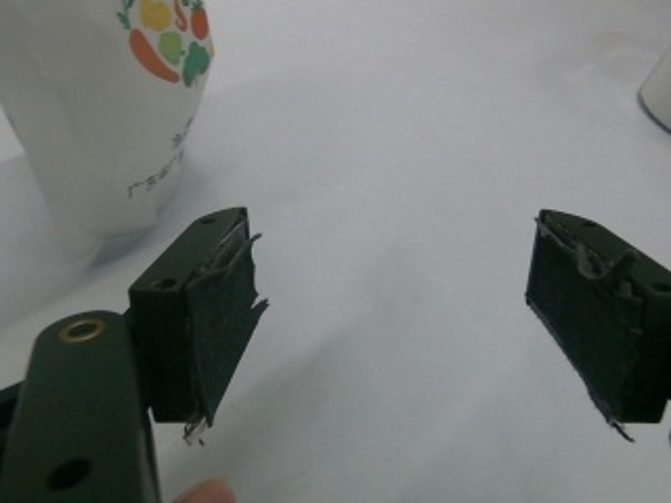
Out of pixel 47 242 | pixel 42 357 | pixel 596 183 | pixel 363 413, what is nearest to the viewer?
pixel 42 357

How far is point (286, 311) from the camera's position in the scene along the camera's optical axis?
152mm

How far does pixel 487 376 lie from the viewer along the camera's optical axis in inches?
5.81

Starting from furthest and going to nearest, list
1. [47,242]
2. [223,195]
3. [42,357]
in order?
[223,195], [47,242], [42,357]

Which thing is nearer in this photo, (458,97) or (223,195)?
(223,195)

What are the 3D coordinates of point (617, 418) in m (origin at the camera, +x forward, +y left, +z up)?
(0.075, -0.049, -0.029)

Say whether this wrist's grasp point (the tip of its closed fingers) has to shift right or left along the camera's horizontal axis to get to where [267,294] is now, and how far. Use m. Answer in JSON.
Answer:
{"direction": "left", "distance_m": 0.039}

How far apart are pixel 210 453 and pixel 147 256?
7.0 cm

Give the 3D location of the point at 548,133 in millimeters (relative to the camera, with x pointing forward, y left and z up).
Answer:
(243, -117, 65)

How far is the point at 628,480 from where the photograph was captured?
132 millimetres

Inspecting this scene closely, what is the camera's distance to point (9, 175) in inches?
6.73

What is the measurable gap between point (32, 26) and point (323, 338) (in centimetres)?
11.0

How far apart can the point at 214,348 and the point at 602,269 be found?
71mm

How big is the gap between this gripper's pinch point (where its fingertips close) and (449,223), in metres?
0.085

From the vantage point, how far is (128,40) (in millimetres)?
123

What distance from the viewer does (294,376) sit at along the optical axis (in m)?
0.139

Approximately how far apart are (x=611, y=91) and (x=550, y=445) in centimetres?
25.0

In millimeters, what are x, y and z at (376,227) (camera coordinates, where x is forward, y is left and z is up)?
(182, -17, 10)

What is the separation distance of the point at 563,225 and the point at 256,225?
11.2 cm

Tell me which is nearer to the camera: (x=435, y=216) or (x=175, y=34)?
(x=175, y=34)

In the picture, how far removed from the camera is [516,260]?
0.181 meters

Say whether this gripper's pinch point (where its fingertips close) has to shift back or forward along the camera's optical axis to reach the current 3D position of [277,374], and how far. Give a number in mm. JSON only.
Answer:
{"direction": "forward", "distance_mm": 28}

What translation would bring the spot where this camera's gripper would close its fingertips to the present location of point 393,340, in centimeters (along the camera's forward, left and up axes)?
(4.0, -0.3, -2.8)

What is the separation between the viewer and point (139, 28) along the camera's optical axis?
125 mm

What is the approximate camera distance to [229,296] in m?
0.090

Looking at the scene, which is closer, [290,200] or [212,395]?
[212,395]

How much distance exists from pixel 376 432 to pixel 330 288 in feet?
0.168
